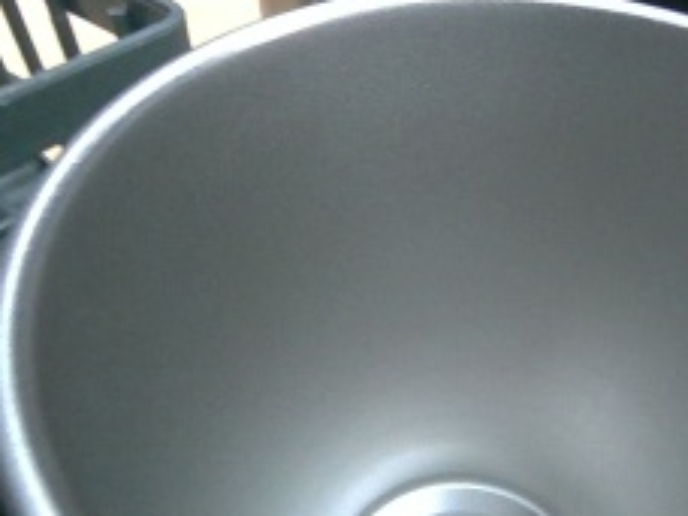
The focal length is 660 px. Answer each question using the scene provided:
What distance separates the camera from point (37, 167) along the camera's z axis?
185 millimetres

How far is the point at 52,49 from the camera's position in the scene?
12.33 inches

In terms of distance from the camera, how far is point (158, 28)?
10.1 cm

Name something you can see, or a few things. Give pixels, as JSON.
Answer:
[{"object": "round steel cup", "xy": [532, 324]}]

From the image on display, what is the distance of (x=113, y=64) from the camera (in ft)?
0.32
